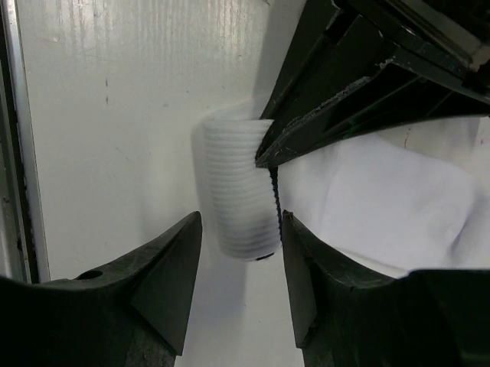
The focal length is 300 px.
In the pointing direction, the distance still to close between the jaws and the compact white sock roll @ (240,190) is 0.011 meters.
